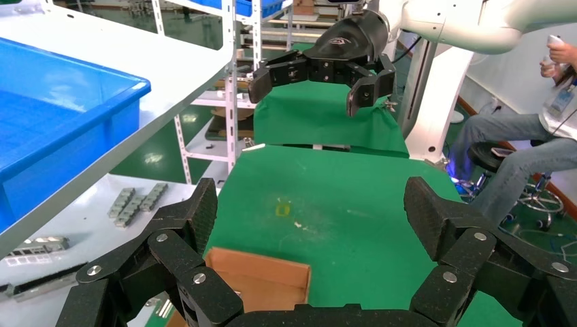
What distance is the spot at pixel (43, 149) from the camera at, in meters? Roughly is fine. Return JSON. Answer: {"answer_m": 0.24}
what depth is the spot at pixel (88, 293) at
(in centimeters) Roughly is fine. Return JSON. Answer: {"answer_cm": 8}
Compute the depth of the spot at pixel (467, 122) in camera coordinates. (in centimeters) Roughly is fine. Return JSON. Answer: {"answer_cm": 197}
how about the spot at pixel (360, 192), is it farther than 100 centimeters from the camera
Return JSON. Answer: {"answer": false}
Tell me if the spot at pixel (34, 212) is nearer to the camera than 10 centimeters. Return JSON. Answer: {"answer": false}
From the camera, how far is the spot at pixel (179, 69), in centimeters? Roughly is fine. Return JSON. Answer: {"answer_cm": 59}
